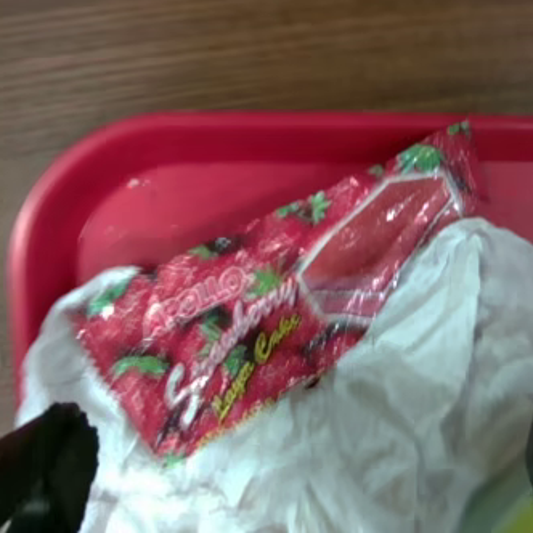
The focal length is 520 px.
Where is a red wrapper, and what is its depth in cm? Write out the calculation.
Pixel: (227, 326)
Edge pixels: (114, 391), (475, 179)
Apparent size = sqrt((475 - 114)^2 + (391 - 179)^2) = 419 px
Physical size: about 13.2 cm
Depth = focal length * physical size / apparent size = 520 * 13.2 / 419 = 16.4 cm
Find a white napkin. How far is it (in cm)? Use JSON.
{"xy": [366, 458], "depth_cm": 15.5}
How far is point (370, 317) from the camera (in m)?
0.17
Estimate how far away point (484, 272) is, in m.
0.17
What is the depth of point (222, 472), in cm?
16.0
